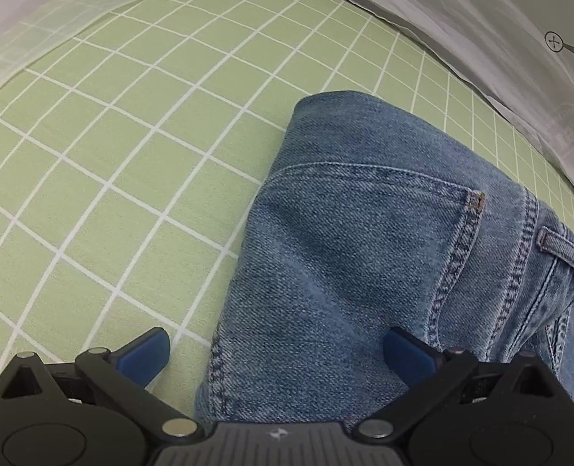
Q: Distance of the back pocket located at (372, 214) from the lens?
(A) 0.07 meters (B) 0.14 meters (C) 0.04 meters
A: B
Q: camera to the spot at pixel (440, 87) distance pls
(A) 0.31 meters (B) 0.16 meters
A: A
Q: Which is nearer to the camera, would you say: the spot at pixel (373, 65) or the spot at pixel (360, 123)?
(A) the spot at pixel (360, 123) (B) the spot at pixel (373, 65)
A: A
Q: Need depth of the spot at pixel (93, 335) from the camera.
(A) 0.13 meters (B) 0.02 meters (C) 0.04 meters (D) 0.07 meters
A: A
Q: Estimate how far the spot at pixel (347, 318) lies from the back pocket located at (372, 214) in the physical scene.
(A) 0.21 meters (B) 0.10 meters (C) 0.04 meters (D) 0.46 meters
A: C
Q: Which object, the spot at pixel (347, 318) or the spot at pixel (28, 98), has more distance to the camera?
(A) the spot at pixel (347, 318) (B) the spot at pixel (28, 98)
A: B
